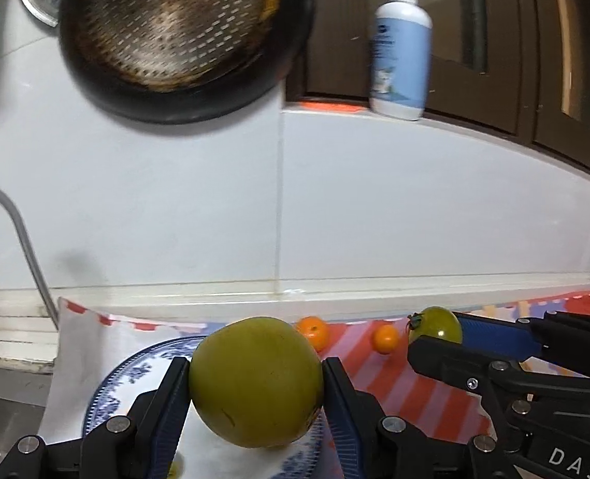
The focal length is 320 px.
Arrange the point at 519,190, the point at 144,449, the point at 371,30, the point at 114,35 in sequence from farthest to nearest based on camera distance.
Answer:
the point at 519,190 → the point at 371,30 → the point at 114,35 → the point at 144,449

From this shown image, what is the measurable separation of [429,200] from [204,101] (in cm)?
26.0

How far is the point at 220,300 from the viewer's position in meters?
0.349

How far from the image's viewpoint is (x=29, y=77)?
0.207 meters

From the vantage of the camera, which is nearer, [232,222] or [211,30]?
[211,30]

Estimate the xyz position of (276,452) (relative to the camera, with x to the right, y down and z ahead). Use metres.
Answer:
(-0.011, 0.176, 0.222)

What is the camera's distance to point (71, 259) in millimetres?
305

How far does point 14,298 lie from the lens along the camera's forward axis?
0.994 feet

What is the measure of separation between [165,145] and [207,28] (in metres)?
0.120

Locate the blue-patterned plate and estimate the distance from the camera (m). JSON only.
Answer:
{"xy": [123, 392], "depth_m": 0.253}

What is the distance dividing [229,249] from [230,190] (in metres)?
0.066

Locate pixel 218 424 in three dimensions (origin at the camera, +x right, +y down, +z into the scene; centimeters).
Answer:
(-2.4, 6.1, 9.0)

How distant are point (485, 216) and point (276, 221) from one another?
0.902 feet

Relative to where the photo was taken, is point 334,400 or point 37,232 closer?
point 334,400

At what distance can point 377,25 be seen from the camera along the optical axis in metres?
0.276

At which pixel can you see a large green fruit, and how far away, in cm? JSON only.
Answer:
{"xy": [257, 385], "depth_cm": 9.0}

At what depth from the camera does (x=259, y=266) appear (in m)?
0.351

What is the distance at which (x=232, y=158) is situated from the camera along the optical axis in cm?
29.3

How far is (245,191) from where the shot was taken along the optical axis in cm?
31.0
